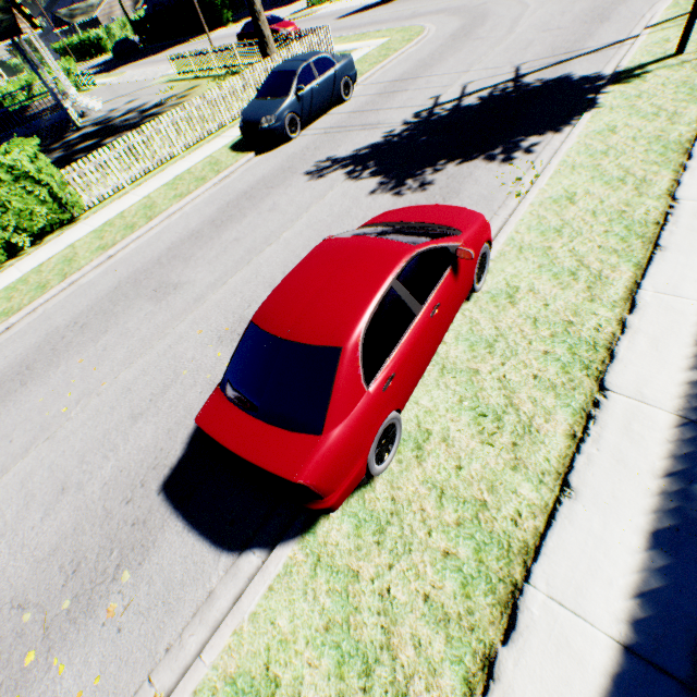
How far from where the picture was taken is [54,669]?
353cm

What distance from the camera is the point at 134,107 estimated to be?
22156mm

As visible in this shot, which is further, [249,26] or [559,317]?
[249,26]

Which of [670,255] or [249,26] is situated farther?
[249,26]

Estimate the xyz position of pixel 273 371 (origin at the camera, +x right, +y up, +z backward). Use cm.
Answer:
(-73, -23, -340)

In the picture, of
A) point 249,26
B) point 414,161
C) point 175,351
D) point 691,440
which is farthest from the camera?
point 249,26

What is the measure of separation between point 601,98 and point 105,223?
13.7 meters

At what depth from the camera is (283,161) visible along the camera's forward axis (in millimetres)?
10633

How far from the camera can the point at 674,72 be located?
8195 millimetres

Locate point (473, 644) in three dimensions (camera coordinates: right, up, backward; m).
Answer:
(1.02, -2.42, -2.85)

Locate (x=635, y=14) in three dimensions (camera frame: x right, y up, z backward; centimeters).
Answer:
(953, 1109, -1158)

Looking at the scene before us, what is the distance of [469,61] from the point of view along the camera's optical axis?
40.9 feet

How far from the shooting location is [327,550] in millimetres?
3537

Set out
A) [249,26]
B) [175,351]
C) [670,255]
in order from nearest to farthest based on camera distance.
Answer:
[670,255], [175,351], [249,26]

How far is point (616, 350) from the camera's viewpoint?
4176 mm

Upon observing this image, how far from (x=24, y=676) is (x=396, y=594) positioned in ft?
12.9

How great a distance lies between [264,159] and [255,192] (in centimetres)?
224

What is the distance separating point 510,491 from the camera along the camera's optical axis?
349 centimetres

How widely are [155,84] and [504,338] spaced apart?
33463mm

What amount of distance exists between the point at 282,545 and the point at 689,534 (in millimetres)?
3699

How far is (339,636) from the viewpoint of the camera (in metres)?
3.08

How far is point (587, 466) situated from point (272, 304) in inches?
143

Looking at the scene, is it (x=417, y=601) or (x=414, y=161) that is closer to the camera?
(x=417, y=601)
